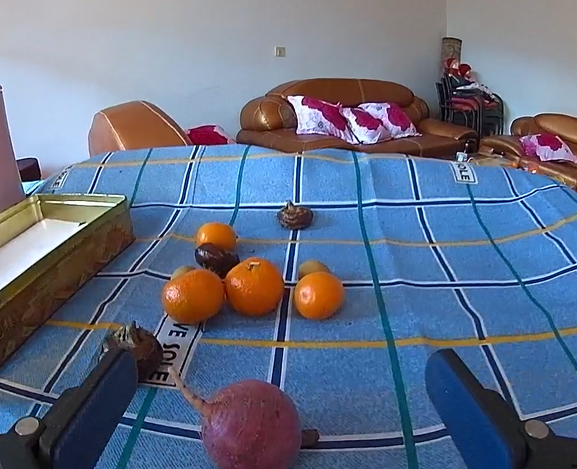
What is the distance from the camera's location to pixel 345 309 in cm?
27.7

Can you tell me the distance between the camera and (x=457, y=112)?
3.477m

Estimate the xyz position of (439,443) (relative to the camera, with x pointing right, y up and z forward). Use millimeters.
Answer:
(86, -116, 161)

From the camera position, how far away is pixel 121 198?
37.8cm

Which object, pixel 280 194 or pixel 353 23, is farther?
pixel 353 23

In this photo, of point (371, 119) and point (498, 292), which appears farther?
point (371, 119)

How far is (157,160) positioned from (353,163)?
0.936ft

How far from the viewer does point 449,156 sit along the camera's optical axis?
9.580 feet

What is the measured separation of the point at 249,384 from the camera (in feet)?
0.501

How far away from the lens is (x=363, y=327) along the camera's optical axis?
0.256m

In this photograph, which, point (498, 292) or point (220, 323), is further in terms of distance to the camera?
point (498, 292)

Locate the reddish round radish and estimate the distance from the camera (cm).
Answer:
[250, 431], 13.2 cm

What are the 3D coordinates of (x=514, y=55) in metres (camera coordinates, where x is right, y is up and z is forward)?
(2.611, 2.097, 3.104)

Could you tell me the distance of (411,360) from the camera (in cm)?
22.2

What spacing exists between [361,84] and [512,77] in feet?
6.466

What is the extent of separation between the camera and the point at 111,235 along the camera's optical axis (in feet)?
1.134

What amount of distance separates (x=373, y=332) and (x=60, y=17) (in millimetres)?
2692

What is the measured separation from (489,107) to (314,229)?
3917mm
